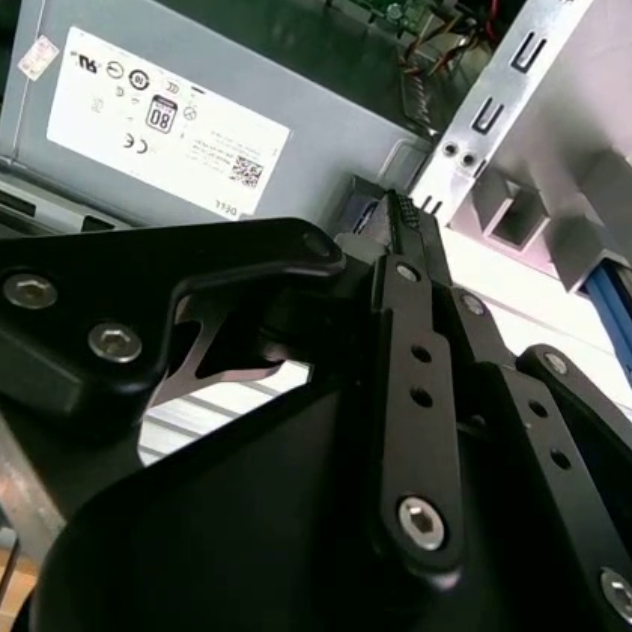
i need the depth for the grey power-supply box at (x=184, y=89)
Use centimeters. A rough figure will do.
Roughly 20 cm

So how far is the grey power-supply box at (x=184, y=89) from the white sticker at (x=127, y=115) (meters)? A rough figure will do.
Roughly 0.02 m

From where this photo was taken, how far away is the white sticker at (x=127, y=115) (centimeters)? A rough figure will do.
Roughly 20 cm

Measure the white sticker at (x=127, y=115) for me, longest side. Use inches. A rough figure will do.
Roughly 3 in

